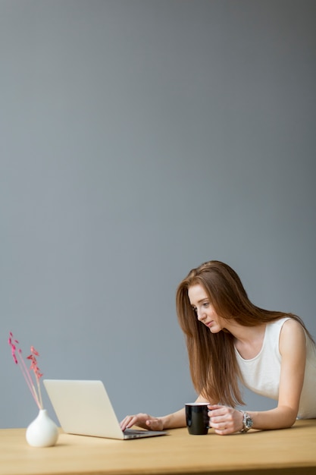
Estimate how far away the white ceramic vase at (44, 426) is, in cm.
337.0
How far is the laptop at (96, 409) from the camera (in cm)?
353.9
